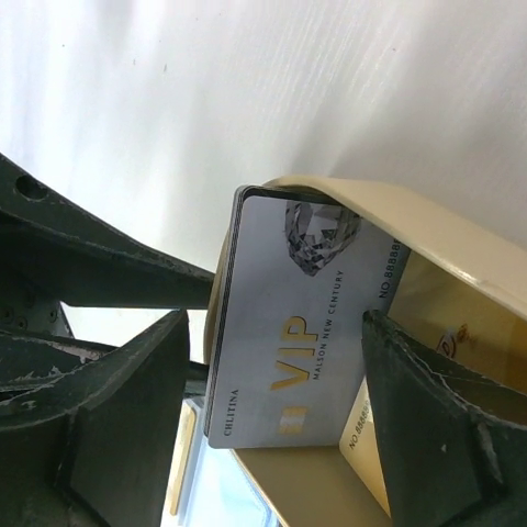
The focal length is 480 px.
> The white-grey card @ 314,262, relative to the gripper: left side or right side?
right
